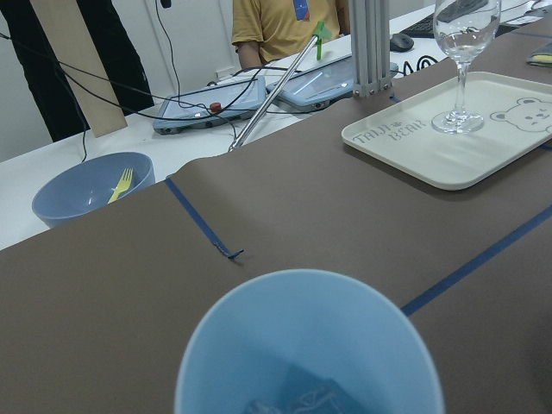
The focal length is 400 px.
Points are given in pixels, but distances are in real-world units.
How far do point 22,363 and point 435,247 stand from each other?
1.328ft

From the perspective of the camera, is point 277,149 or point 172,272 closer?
point 172,272

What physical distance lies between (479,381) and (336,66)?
97.5 cm

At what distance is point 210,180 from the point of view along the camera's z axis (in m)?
0.575

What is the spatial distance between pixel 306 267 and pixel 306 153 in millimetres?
236

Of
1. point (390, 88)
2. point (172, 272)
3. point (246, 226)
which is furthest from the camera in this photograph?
point (390, 88)

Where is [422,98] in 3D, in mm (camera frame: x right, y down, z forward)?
(236, -179, 649)

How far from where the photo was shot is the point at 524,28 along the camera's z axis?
0.866m

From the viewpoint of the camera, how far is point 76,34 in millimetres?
972

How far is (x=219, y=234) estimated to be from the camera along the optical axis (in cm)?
47.2

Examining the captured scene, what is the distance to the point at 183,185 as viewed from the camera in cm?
57.7

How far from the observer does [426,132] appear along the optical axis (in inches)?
22.53

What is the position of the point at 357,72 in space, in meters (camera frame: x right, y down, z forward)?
(0.139, -0.235, 0.687)

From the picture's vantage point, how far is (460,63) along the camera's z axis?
0.526m

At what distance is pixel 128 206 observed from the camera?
0.560 m

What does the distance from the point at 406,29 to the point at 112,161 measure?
3.475 feet

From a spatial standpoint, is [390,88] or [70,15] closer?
[390,88]

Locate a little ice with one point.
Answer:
(294, 405)
